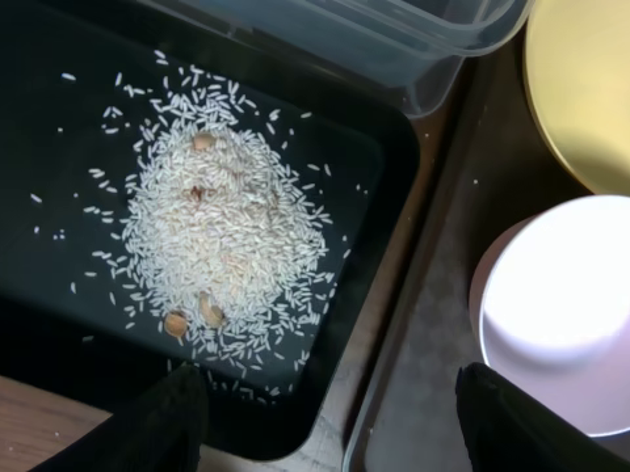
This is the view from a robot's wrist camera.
Q: Which is the more distant of the spot at pixel (597,269) and the spot at pixel (152,420)?
A: spot at pixel (597,269)
Q: Say the depth of the spot at pixel (528,361). (Unit: millimetres) Leave out the unit.
A: 249
Q: Does the spot at pixel (508,248) or the spot at pixel (225,286) sit farther from the camera?
A: spot at pixel (225,286)
Q: How far would I have to move to get from the spot at pixel (152,420) to the spot at pixel (528,361) in a straight line in millimetres? Leave out the unit.
A: 240
Q: How far away does the spot at pixel (97,75) sit from the point where this was shot in millimetres? Leave out the unit.
A: 232
Q: Please verify whether the lens is less than 130 mm from the spot at pixel (435,186).
A: Nope.
